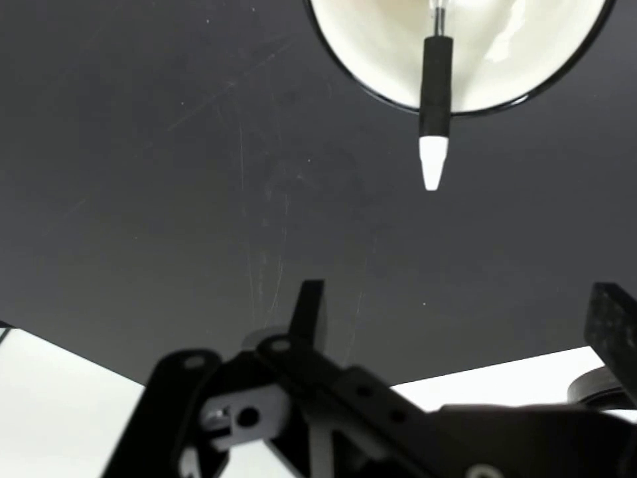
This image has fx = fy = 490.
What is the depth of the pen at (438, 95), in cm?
17.4
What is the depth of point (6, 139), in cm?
37.2
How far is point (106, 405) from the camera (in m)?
1.237
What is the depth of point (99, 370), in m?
1.268
